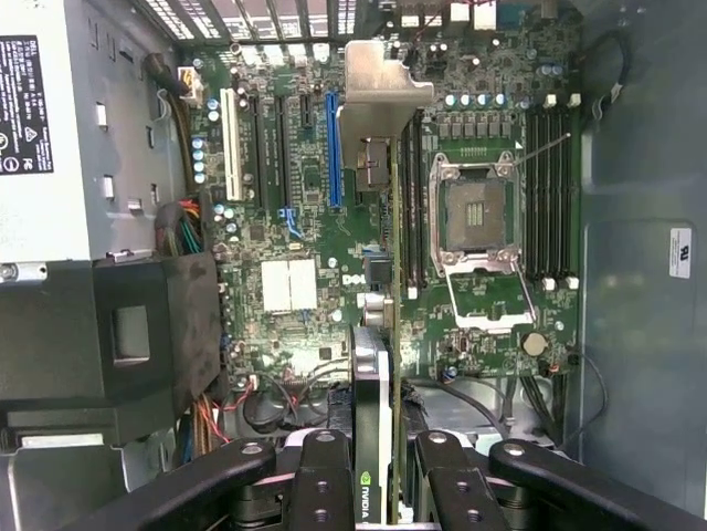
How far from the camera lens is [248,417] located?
1.218 ft

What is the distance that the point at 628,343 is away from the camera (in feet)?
1.03

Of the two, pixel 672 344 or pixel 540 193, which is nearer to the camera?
pixel 672 344

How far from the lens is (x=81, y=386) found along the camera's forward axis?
22.1 cm

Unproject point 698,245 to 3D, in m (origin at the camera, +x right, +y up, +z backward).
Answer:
(0.198, 0.015, -0.246)

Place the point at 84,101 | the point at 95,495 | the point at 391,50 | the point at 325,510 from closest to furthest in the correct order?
the point at 325,510 → the point at 84,101 → the point at 95,495 → the point at 391,50

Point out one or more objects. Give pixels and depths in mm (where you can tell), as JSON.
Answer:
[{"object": "gpu", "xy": [378, 333]}, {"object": "motherboard", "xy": [299, 221], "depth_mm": 361}]

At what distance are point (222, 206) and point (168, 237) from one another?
0.07 metres

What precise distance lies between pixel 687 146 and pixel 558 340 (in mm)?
187

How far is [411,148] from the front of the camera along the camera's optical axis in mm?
357

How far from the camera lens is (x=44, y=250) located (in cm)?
21.4

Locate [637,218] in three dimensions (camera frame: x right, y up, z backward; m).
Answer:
(0.198, 0.036, -0.299)

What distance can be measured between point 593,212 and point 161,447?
371mm

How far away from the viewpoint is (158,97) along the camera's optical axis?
309 millimetres

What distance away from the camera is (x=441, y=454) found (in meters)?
0.10

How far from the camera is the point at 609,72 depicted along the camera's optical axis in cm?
32.2

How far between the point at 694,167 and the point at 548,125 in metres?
0.13

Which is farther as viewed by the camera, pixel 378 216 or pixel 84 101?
pixel 378 216
